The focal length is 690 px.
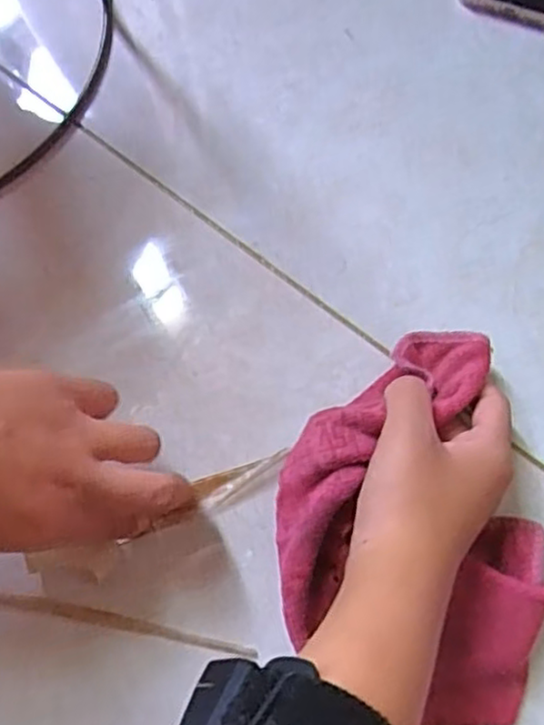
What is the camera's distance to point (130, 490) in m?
0.295

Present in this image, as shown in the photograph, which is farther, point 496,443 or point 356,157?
point 356,157

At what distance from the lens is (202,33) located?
44.7 cm

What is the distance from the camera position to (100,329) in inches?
15.56

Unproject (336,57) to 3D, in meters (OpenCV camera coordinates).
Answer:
(0.041, -0.196, 0.431)

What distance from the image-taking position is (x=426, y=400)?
311 millimetres

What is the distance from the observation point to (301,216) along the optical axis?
1.328 ft

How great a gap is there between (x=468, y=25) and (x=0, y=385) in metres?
0.360

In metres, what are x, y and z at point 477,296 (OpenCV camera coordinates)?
(0.115, -0.037, 0.385)

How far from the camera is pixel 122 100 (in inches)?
17.17

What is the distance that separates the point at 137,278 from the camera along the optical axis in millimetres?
399

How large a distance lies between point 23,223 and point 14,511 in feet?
0.678

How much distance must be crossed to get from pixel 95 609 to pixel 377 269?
0.761ft

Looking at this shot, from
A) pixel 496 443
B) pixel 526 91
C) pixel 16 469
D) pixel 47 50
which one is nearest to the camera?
pixel 16 469

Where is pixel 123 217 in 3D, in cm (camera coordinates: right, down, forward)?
(-8.9, -8.7, 41.3)

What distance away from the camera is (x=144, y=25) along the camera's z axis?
0.444 m

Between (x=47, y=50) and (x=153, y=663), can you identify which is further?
(x=47, y=50)

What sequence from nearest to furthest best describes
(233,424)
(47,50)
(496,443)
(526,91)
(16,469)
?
(16,469), (496,443), (233,424), (526,91), (47,50)

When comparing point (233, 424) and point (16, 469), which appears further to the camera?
point (233, 424)

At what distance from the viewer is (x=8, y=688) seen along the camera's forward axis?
35.0 centimetres

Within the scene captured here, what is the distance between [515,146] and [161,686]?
1.159 ft

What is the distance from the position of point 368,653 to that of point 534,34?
38.4 cm

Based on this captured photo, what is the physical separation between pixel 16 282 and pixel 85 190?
0.069m
